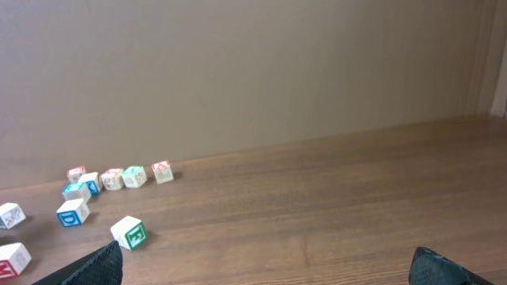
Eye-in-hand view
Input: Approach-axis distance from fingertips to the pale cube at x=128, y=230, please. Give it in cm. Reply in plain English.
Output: Only counting the approach direction, the pale cube at x=128, y=230 is forward of the fingertip plane by 23.7 centimetres.
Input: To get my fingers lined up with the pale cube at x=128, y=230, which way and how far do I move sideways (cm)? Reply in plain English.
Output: Laterally, the pale cube at x=128, y=230 lies away from the gripper tips by 18.1 centimetres left.
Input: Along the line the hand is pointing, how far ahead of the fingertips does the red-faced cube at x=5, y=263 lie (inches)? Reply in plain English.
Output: The gripper's remaining advance to be level with the red-faced cube at x=5, y=263 is 8.1 inches.
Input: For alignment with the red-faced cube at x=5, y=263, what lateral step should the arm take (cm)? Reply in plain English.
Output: In the left-right direction, the red-faced cube at x=5, y=263 is displaced from the claw by 32.7 centimetres left.
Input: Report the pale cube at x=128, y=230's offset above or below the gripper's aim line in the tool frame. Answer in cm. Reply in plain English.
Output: The up/down move of the end effector in its own frame that lines it up with the pale cube at x=128, y=230 is 18.3 centimetres down.
